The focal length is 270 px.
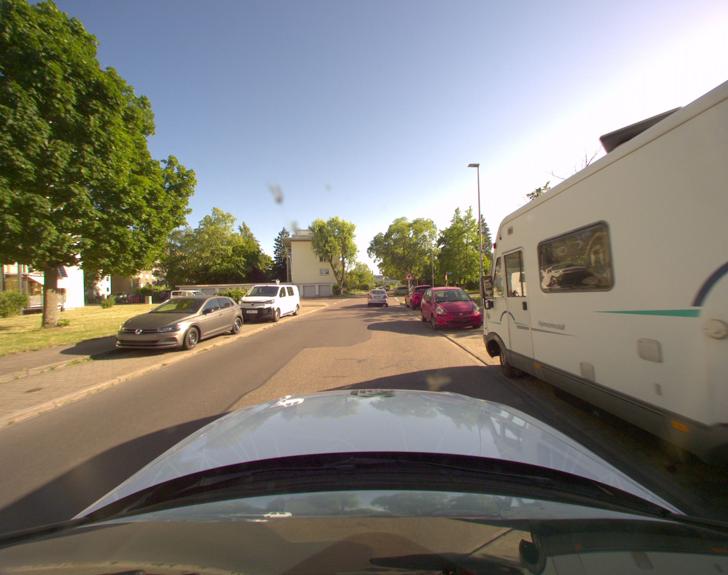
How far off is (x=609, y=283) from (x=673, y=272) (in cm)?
51

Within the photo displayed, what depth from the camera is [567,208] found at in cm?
281

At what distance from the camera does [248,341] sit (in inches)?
343

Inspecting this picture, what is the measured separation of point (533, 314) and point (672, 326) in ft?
5.44

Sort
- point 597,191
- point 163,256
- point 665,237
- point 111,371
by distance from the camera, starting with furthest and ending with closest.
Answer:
point 163,256 > point 111,371 > point 597,191 > point 665,237

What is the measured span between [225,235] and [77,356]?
5213 centimetres

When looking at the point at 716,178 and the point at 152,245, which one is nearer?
the point at 716,178

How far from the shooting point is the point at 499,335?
14.8ft

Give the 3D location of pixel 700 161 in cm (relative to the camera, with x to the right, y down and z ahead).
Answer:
(202, -75, 166)

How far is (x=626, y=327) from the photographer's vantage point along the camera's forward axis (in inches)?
88.1

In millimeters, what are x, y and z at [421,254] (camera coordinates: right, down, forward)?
(9794, -5772, 50698)

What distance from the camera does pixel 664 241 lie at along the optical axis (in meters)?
1.90

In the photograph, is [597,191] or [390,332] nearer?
[597,191]

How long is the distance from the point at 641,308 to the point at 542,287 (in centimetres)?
133

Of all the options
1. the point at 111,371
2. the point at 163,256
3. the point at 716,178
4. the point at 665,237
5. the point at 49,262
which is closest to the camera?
the point at 716,178

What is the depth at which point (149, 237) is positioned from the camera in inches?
455

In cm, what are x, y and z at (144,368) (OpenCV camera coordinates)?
(-489, 177, 592)

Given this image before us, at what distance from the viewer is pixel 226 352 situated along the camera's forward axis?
283 inches

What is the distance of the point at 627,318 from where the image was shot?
222cm

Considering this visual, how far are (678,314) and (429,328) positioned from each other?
870 cm

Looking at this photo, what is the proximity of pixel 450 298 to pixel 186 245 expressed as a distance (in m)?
55.9

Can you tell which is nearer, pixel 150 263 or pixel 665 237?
pixel 665 237

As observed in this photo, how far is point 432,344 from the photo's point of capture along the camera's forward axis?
7.34 meters
